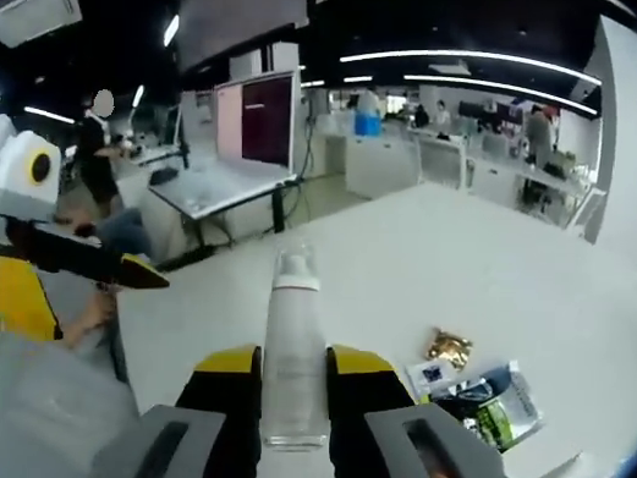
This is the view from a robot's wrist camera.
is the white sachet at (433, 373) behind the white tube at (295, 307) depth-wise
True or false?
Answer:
true
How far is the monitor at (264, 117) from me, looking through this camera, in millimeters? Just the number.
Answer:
566
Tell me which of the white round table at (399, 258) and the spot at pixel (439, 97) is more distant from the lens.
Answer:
spot at pixel (439, 97)
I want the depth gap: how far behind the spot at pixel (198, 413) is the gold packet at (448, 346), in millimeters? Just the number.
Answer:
253
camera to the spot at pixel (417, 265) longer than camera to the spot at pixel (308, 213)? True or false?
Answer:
false
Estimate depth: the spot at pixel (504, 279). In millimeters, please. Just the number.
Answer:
438
